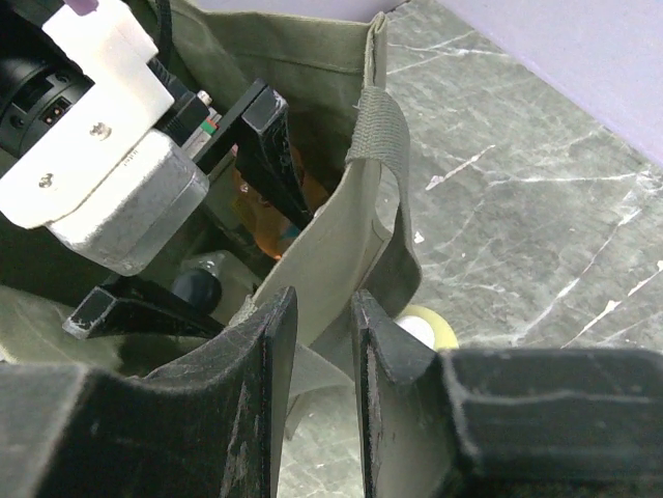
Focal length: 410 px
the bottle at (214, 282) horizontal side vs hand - left
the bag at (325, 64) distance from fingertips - 152 mm
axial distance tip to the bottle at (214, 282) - 83 mm
